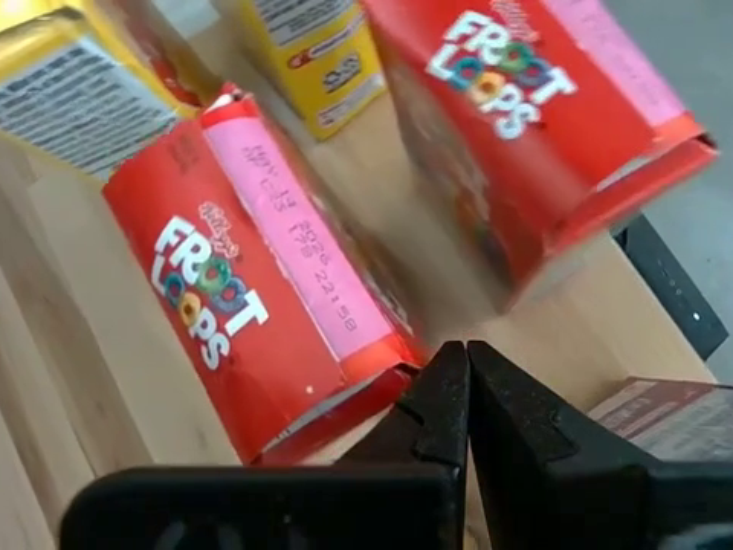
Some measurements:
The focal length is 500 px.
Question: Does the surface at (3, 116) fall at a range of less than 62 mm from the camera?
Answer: no

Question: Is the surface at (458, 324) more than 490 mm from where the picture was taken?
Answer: no

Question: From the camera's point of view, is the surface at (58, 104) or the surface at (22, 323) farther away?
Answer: the surface at (22, 323)

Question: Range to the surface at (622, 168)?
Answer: approximately 87 mm

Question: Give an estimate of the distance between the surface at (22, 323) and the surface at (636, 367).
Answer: approximately 441 mm

